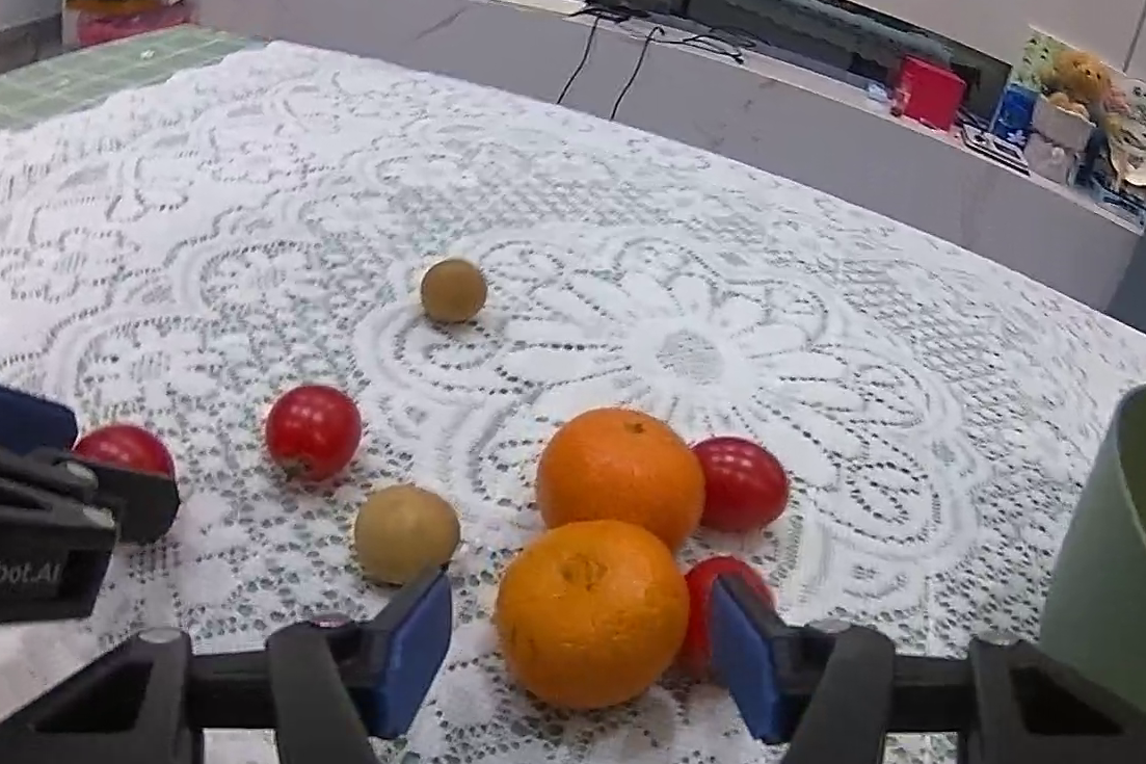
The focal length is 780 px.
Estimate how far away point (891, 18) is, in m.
1.525
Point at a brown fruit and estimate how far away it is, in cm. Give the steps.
Location: (453, 287)
Endpoints: (420, 290), (486, 290)
Apparent span = 486 - 420 = 66 px
Actual span: about 2.6 cm
Depth = focal length * actual span / apparent span = 780 * 2.6 / 66 = 30.7 cm
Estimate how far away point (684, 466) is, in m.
0.207
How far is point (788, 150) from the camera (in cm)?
150.2
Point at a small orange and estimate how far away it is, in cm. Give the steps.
Location: (592, 602)
Endpoints: (499, 637), (687, 591)
Apparent span = sqrt((687 - 499)^2 + (637 - 591)^2) = 194 px
Actual span: about 4.4 cm
Depth = focal length * actual span / apparent span = 780 * 4.4 / 194 = 17.7 cm
